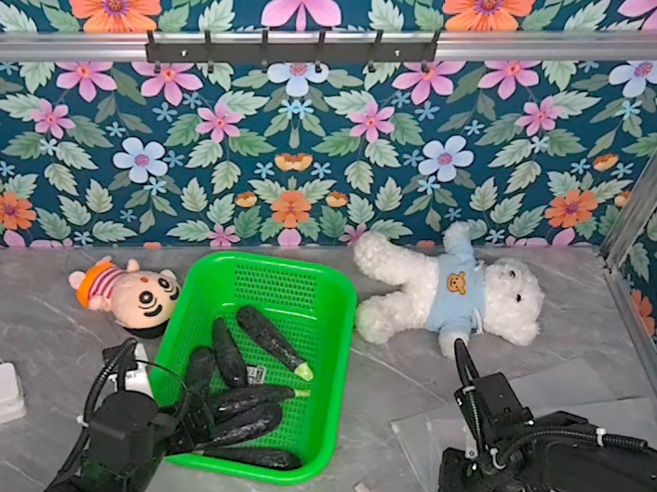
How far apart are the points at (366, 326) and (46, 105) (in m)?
0.591
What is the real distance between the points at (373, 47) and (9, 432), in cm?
75.2
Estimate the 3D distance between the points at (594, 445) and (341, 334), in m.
0.425
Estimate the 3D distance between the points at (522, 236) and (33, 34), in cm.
88.5
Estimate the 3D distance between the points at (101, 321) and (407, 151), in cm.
56.8
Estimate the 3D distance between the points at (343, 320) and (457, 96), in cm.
38.1
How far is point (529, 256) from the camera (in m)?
1.237
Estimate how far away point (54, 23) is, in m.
0.936
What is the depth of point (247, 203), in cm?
118.9
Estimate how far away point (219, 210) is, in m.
1.195
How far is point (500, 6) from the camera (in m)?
0.920
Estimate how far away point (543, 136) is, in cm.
109.1
